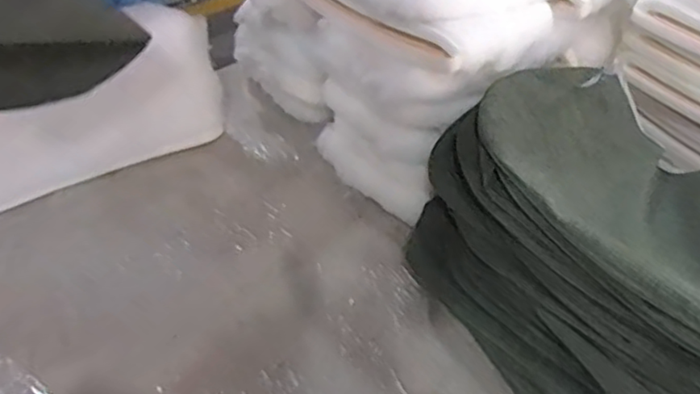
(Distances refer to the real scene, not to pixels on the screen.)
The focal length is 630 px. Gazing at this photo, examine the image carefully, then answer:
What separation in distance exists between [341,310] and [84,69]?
0.408 meters

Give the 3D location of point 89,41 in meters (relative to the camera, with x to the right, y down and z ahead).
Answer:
(-0.269, -0.164, 0.688)

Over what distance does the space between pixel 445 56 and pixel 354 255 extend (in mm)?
324

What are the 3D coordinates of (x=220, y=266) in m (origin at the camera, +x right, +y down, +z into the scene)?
(-0.166, 0.089, 0.867)

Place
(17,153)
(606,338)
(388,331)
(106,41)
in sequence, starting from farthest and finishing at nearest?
(17,153)
(388,331)
(106,41)
(606,338)

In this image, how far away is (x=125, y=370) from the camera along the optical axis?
0.776 meters

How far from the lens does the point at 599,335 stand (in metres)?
0.622

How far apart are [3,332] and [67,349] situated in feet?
0.258

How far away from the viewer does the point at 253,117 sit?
1.060 meters

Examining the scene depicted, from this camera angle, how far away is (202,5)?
276.2 cm

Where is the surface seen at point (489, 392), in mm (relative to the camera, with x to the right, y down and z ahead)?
(163, 223, 721)

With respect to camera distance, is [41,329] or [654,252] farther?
[41,329]

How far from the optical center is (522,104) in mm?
699

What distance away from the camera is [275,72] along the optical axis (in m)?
0.993

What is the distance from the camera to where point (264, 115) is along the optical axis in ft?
3.475

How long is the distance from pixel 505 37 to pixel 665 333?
35.1cm

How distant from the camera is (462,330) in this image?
0.783m

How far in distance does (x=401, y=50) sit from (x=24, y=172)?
0.559 meters

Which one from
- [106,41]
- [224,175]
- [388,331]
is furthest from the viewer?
[224,175]

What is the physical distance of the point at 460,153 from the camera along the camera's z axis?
27.94 inches

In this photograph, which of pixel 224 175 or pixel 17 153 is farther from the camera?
pixel 224 175

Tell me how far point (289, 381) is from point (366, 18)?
42.2cm

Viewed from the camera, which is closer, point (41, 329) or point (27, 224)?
point (41, 329)
